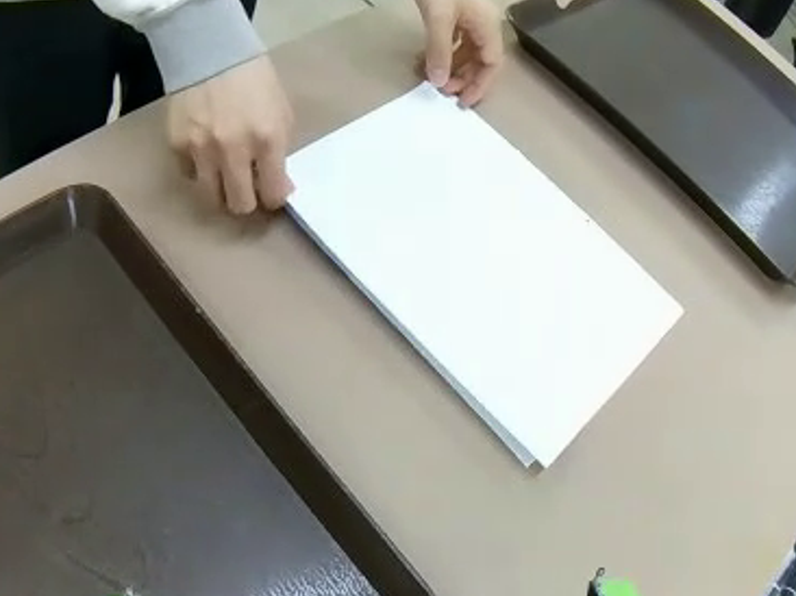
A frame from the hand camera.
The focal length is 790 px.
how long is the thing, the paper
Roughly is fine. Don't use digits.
three hundred millimetres
